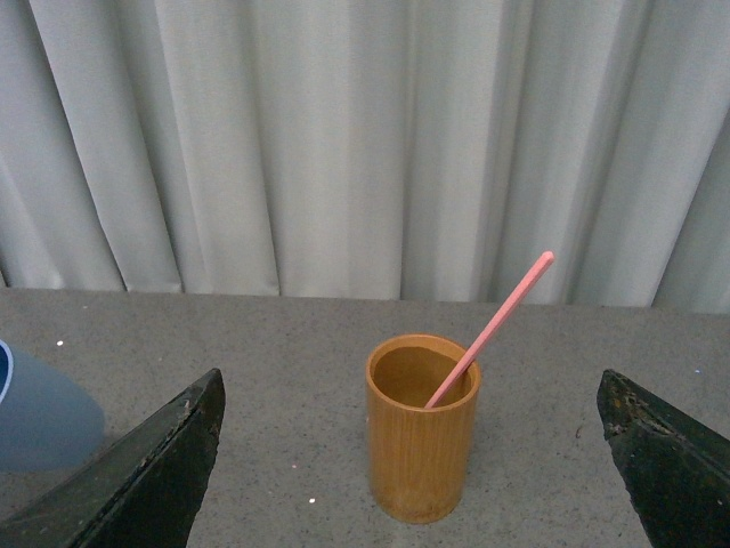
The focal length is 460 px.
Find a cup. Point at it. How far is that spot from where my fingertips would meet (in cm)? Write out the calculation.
Where the fingertips would meet: at (400, 381), depth ≈ 10.0 cm
Cup: at (419, 445), depth ≈ 31.0 cm
Forward = object depth - fingertip depth = 31.0 - 10.0 = 21.0 cm
Right of the fingertips ≈ 2.9 cm
Down from the fingertips ≈ 9.1 cm
Distance = √(forward² + right² + down²) = √(21.0² + 2.9² + 9.1²) = 23.1 cm
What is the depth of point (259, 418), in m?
0.456
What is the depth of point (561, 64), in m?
0.509
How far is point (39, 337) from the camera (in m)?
0.567
